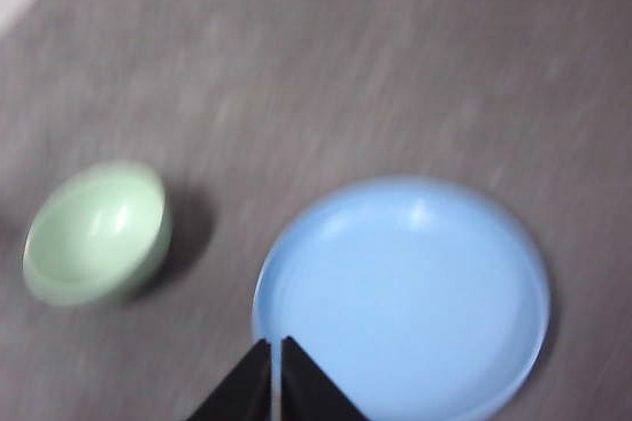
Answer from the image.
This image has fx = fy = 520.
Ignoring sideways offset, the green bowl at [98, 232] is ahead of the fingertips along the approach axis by 367 millimetres.
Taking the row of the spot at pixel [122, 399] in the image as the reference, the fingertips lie above it.
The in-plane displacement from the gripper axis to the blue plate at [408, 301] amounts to 99 millimetres to the right and 116 millimetres down.
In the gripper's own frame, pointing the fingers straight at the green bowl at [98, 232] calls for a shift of 171 millimetres to the left and 113 millimetres down.
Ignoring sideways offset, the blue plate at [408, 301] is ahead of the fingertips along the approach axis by 234 millimetres.
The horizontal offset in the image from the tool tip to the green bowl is 171 millimetres to the left.
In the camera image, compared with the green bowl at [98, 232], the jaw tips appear lower.
